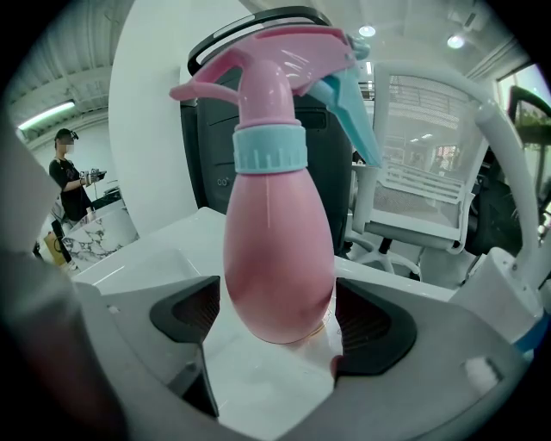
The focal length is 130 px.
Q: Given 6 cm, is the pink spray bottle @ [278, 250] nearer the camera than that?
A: yes
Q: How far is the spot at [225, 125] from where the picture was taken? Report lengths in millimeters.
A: 322
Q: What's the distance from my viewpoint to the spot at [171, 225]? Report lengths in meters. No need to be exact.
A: 0.25
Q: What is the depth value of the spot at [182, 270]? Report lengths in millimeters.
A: 161
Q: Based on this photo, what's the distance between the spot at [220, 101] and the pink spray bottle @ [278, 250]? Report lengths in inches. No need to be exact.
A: 18
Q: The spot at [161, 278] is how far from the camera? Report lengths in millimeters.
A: 143
